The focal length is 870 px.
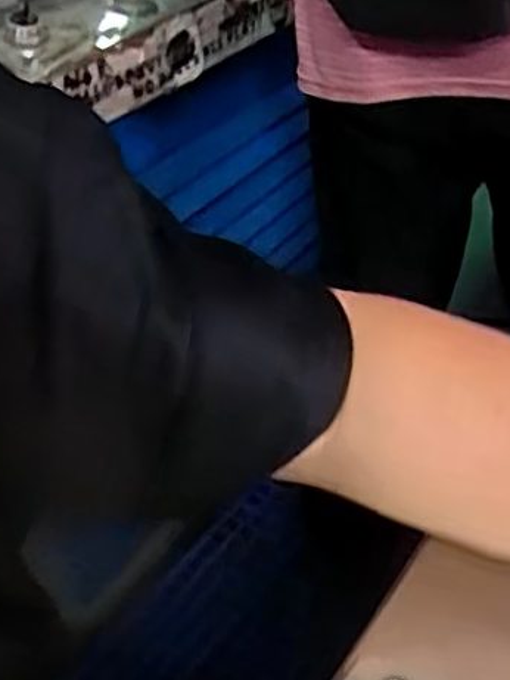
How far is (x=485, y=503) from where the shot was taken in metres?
0.323

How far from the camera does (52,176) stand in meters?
0.237

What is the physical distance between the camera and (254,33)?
0.904m

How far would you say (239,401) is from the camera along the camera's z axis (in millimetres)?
320

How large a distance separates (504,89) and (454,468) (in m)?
0.523

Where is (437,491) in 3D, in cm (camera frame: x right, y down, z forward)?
(7.1, 5.9, 33.3)

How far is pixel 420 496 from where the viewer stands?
341 mm

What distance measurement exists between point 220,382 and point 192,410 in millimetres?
15

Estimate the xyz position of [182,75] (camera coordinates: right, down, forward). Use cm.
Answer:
(-6.6, -25.2, 84.9)

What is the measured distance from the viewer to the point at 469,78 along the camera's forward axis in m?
0.746

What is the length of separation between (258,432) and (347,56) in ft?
1.782

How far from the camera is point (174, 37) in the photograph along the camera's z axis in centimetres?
81.3

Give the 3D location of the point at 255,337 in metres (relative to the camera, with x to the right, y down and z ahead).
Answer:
(0.001, -0.001, 0.306)

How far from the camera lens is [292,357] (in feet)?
1.020

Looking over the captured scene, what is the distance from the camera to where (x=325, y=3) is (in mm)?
760

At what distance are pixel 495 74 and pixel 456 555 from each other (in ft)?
1.620
